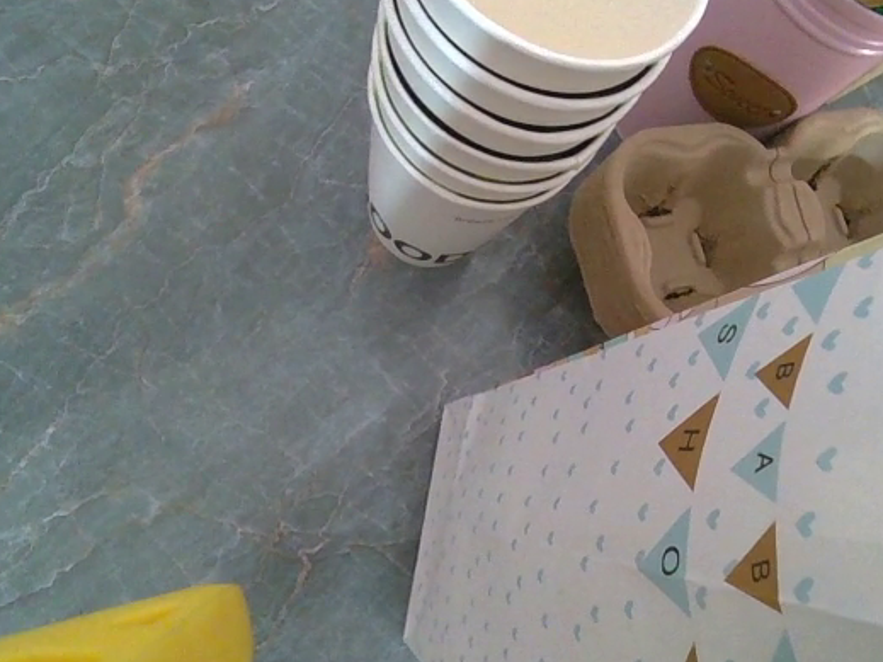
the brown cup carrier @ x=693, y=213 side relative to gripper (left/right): Right
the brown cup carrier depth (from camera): 36.4 centimetres
